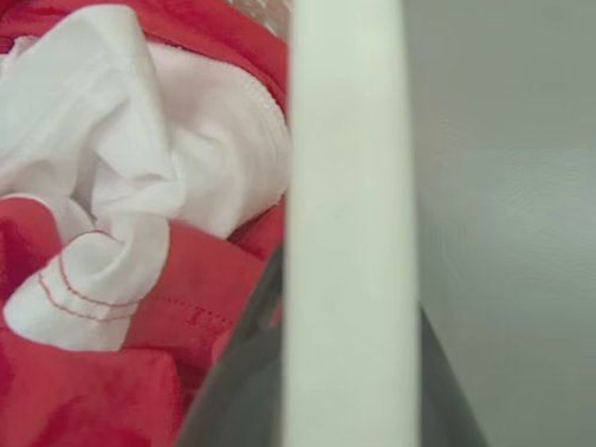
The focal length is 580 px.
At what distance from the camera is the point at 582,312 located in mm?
296

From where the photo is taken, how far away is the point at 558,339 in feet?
0.968

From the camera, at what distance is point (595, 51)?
0.309 m

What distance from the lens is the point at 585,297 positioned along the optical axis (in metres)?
0.297

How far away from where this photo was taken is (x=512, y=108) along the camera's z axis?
30.7cm

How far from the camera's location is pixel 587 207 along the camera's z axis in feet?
0.997
